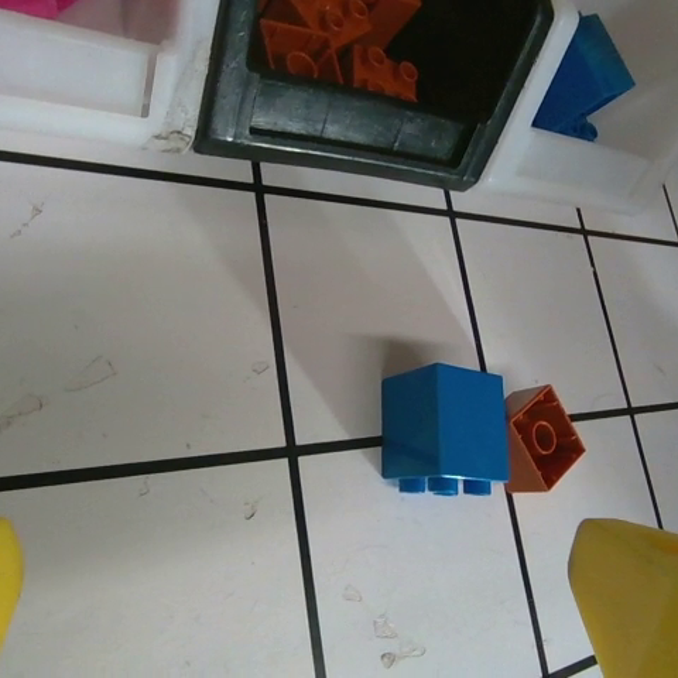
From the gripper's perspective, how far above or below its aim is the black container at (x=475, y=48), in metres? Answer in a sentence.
The up/down offset of the black container from the tool axis, in the end effector's frame, is 0.079 m up.
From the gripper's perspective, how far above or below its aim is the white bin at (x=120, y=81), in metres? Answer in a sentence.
The up/down offset of the white bin at (x=120, y=81) from the tool axis, in the end effector's frame, is 0.069 m up.
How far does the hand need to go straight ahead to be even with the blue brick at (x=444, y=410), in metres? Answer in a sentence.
The approach-axis offset between the TCP and the blue brick at (x=444, y=410) is 0.090 m.
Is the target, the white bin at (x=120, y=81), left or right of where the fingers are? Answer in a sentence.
The lateral correction needed for the white bin at (x=120, y=81) is to the left.
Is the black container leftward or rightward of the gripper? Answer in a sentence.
With respect to the fingers, the black container is located on the right.
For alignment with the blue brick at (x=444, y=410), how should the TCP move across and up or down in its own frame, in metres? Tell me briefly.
You'd move 0.052 m to the right and 0.032 m down.
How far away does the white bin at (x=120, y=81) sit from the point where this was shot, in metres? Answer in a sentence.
The distance between the lens and the white bin at (x=120, y=81) is 0.155 m.
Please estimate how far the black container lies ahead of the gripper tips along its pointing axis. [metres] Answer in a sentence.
Only counting the approach direction, the black container is forward of the fingertip plane by 0.176 m.
